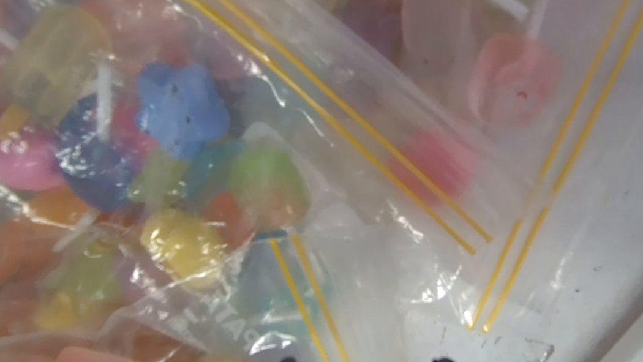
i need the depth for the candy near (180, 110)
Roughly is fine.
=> 10 cm
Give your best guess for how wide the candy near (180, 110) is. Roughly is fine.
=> 2 cm
